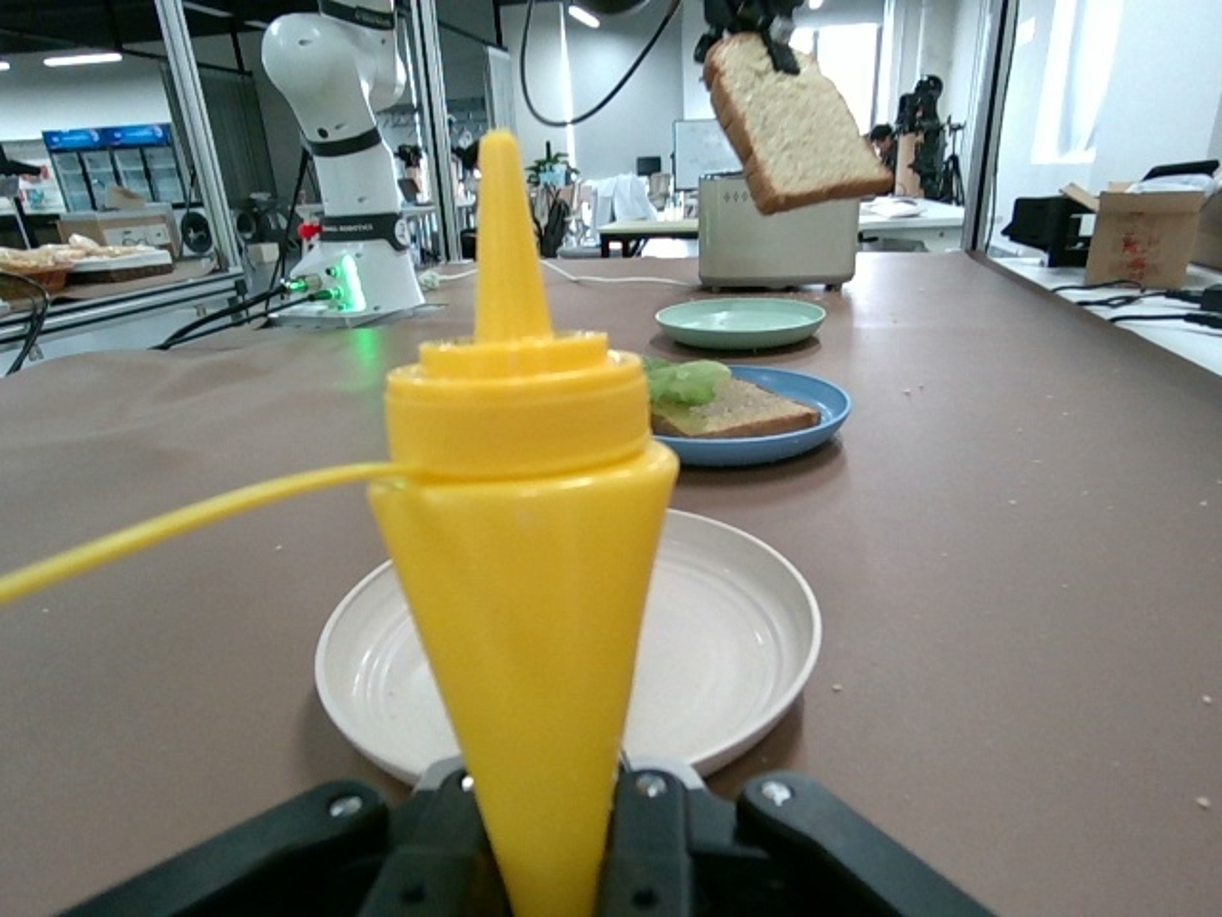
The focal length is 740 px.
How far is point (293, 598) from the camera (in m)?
0.37
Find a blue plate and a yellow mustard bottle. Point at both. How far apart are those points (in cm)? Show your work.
Blue plate: pixel (749, 449), depth ≈ 48.2 cm
Yellow mustard bottle: pixel (524, 514), depth ≈ 8.8 cm
Offset across the image ≈ 9.9 cm
Depth offset = 48.2 − 8.8 = 39.4 cm
Straight-line distance = √(offset across the image² + depth offset²) = √(9.9² + 39.4²) = 40.6 cm
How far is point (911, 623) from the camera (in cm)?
32.4
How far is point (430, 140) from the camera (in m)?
1.70
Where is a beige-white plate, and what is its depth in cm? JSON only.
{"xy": [732, 631], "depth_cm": 31.5}
